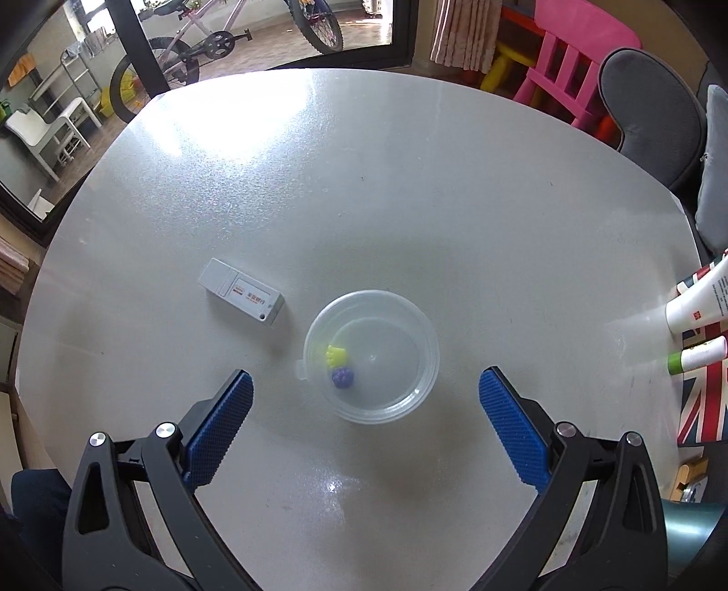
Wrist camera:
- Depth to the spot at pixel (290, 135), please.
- Approx. 20.7 cm.
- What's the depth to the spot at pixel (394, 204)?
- Approx. 17.6 cm.
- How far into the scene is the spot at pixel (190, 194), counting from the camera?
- Approx. 19.1 cm.
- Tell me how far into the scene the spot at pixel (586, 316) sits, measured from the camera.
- Approx. 14.6 cm.
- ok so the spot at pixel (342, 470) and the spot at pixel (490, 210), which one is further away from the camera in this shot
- The spot at pixel (490, 210).
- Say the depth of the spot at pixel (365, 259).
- Approx. 16.3 cm.
